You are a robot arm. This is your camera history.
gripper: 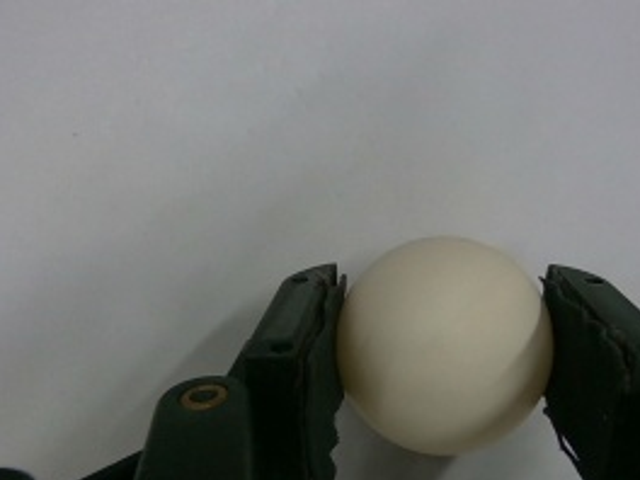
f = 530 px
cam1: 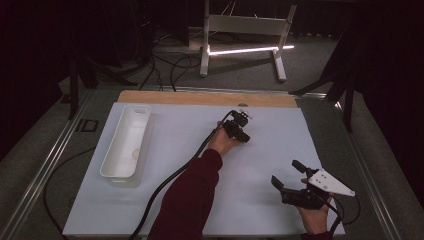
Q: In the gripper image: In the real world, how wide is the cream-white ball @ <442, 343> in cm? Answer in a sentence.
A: The true width of the cream-white ball @ <442, 343> is 3.3 cm.
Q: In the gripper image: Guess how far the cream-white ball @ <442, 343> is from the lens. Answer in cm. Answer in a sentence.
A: The cream-white ball @ <442, 343> lies at roughly 7.3 cm from the camera.
